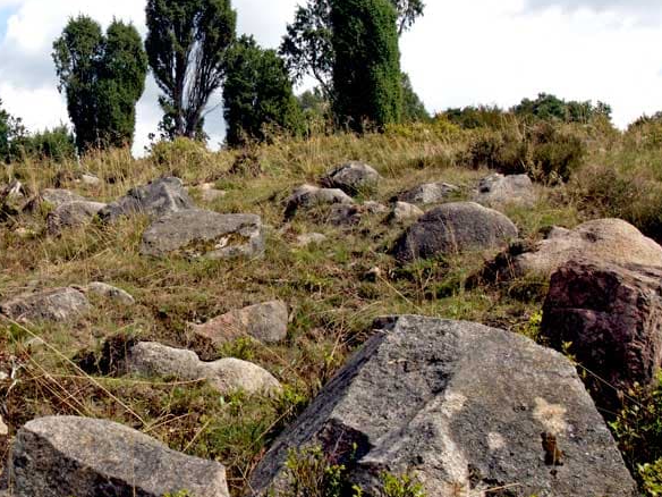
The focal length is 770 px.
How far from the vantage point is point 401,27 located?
32395 millimetres

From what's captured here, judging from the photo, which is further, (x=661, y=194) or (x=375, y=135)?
(x=375, y=135)

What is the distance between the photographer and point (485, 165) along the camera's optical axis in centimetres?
920

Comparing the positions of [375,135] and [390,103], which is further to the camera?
[390,103]

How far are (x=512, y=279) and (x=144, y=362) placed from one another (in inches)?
105

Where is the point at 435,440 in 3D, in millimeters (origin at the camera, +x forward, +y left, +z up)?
(2642, -353, -652)

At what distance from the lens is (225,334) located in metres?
4.91

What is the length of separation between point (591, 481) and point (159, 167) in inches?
386

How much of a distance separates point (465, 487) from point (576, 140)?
748 cm

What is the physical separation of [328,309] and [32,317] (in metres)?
2.05

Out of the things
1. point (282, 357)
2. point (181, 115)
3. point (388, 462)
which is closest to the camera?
point (388, 462)

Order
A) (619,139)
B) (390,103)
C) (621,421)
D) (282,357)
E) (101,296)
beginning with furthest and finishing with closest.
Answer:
(390,103), (619,139), (101,296), (282,357), (621,421)

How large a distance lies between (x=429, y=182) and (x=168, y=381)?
4.88 meters

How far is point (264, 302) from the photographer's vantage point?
541cm

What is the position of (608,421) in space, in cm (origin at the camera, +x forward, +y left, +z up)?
(330, -115, -72)

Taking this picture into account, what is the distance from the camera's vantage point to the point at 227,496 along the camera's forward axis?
2651mm

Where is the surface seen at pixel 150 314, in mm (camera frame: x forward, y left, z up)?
(5257, 1262, -463)

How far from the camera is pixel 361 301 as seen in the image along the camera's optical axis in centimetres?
562

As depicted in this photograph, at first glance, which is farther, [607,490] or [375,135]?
[375,135]

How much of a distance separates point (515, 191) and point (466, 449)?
18.1 feet

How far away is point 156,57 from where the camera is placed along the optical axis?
1042 inches

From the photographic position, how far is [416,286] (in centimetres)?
583

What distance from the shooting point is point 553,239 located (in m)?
5.77
